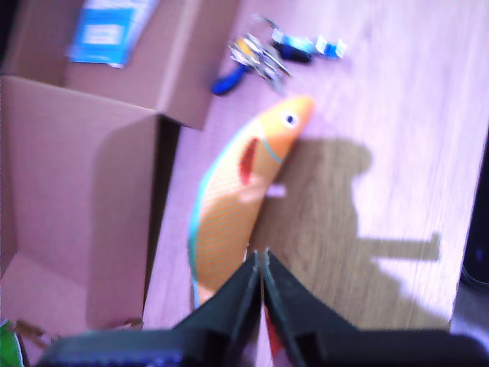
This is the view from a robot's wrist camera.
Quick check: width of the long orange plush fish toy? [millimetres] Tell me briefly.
That'd be about 50 millimetres.
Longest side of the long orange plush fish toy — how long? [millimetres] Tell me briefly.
About 158 millimetres, I think.
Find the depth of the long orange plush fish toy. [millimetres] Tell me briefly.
265 millimetres or so.
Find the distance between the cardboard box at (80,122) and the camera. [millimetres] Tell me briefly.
Roughly 314 millimetres from the viewpoint.
